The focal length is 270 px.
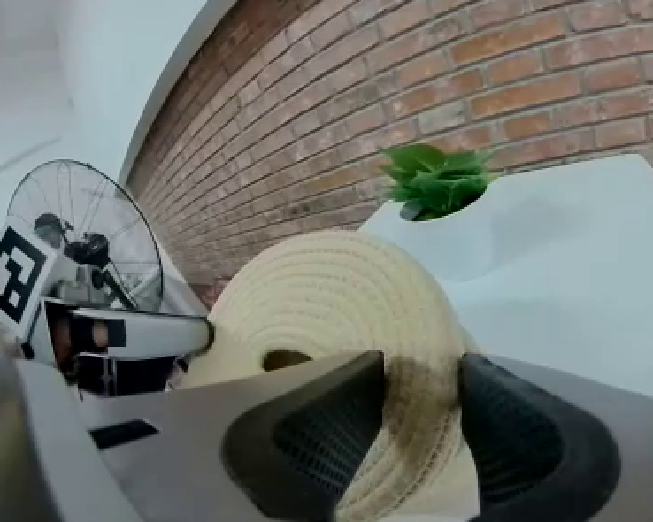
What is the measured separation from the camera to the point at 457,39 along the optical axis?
1.234 ft

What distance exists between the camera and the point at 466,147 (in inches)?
19.56

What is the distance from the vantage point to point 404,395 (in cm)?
10.5

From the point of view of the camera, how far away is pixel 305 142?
30.47 inches

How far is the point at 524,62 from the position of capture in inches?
12.68

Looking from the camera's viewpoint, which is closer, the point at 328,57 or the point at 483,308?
the point at 483,308

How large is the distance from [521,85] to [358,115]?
39.4 cm

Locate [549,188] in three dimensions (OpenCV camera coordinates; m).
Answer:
(0.368, -0.118, 0.333)

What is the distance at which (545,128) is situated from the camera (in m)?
0.365

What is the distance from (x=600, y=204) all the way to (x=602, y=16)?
0.370 meters

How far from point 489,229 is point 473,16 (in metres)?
0.447

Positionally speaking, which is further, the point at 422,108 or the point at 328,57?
the point at 328,57

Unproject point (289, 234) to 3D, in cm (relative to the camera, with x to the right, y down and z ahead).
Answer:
(-14.8, -10.3, 109.6)

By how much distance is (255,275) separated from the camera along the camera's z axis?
19.4 centimetres

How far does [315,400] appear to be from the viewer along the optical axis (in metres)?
0.074

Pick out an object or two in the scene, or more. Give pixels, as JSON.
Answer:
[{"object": "lid", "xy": [324, 292]}]

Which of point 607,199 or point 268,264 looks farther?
point 607,199

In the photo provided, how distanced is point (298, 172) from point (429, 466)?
2.840ft
